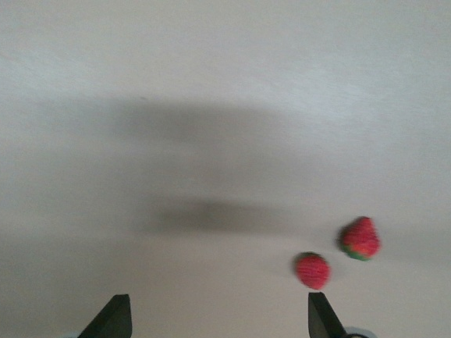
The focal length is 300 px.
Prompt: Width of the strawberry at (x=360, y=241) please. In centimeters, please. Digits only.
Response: 3.2

